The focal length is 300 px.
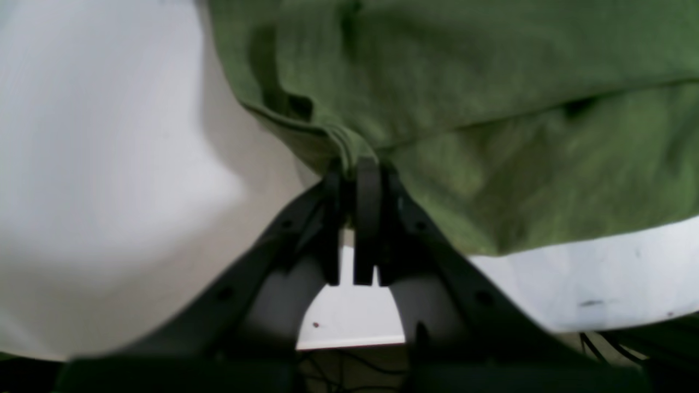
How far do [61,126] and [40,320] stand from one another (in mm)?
109

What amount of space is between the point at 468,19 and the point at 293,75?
8.8 cm

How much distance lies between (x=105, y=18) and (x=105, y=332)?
0.171m

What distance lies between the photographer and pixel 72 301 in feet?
0.521

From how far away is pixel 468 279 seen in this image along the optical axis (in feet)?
0.219

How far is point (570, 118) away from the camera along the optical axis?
0.484 ft

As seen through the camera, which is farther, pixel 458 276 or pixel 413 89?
pixel 413 89

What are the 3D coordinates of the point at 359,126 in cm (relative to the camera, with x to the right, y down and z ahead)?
(0.2, -3.2, 13.1)

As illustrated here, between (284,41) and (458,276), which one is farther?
(284,41)

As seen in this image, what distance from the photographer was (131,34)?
15.7 cm

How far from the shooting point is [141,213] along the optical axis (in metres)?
0.152

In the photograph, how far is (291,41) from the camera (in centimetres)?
13.4

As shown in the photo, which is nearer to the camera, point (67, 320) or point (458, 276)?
point (458, 276)

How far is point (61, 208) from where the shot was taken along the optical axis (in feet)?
0.527

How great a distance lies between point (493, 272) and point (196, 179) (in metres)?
0.169

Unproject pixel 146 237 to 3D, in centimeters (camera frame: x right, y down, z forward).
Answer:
(-10.8, 2.0, 15.2)

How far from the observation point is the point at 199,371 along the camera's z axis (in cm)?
4.0

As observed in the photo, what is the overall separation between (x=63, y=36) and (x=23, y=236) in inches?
4.58

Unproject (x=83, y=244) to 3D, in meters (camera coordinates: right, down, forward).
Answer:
(-0.147, 0.024, 0.158)

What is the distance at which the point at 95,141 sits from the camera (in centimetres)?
15.8

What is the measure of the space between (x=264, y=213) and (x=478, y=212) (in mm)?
108
